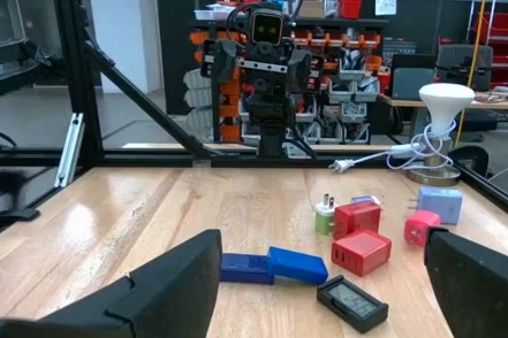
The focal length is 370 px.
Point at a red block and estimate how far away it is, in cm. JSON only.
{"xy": [362, 251], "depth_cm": 40.9}
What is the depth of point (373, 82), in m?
2.302
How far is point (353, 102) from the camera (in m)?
2.367
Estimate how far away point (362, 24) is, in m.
2.175
